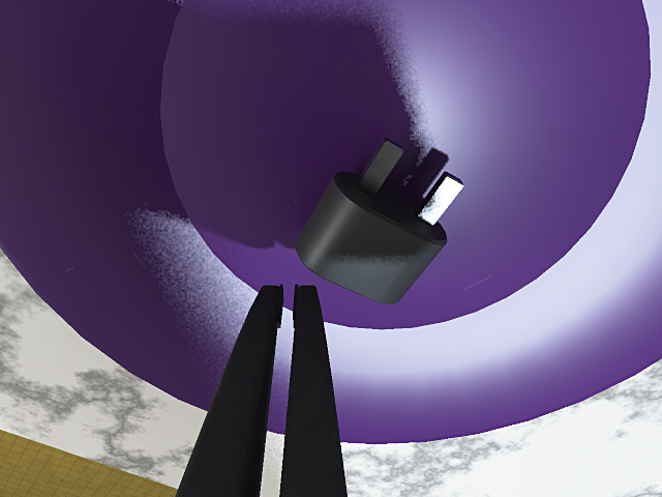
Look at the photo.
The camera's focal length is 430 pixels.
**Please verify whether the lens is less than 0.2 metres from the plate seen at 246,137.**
yes

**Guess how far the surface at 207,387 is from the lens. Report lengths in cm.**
17.8

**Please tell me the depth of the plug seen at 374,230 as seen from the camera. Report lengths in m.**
0.126

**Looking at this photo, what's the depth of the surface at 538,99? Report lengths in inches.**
5.1

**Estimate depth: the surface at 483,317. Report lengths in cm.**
17.5

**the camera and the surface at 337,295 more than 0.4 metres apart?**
no

